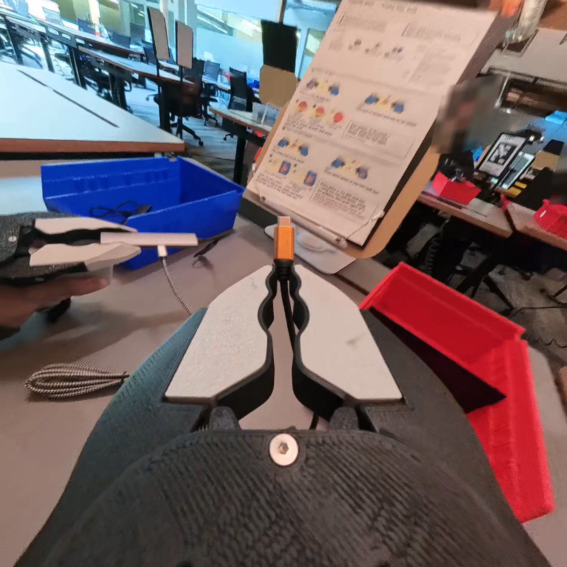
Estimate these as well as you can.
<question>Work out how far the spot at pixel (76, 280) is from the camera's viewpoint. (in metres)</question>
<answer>I'd estimate 0.263 metres.</answer>
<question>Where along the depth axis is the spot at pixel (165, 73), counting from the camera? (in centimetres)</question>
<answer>285.0 centimetres from the camera.</answer>
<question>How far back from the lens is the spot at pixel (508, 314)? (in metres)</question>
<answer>Its depth is about 2.056 metres.</answer>
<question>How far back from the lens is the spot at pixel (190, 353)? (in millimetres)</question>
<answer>The depth is 76 millimetres.</answer>
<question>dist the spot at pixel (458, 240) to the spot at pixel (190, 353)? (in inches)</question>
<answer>Estimated: 78.5 inches.</answer>
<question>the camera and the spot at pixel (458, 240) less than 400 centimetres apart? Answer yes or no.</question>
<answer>Yes</answer>
